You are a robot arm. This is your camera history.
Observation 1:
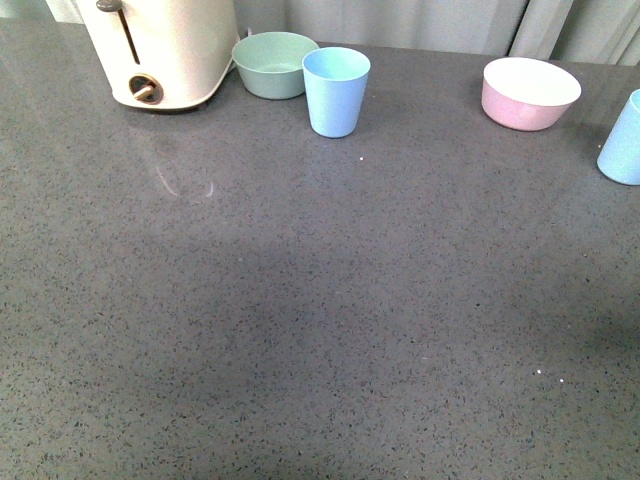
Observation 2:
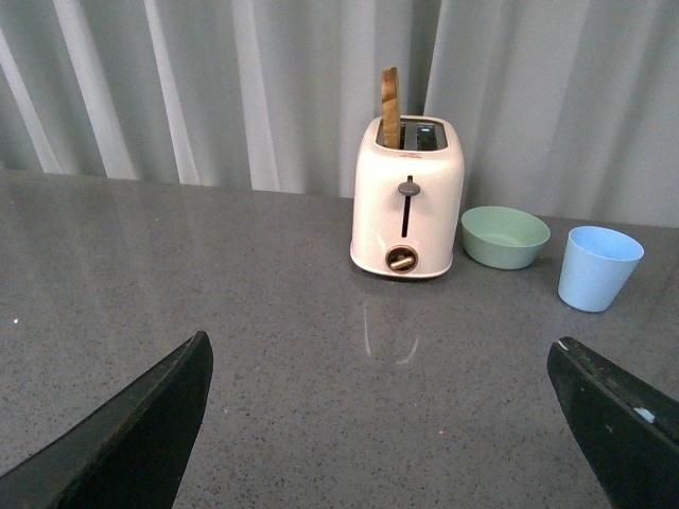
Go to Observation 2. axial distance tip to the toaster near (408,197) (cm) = 36
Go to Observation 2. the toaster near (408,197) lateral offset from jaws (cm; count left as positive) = -7
